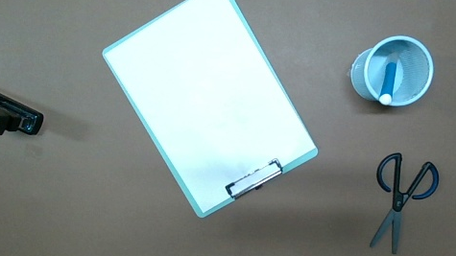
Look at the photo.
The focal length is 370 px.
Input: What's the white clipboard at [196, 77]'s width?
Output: Around 0.221 metres across.
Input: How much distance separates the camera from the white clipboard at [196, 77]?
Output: It's about 0.580 metres away.
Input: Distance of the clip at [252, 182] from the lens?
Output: The clip at [252, 182] sits about 0.590 metres away.
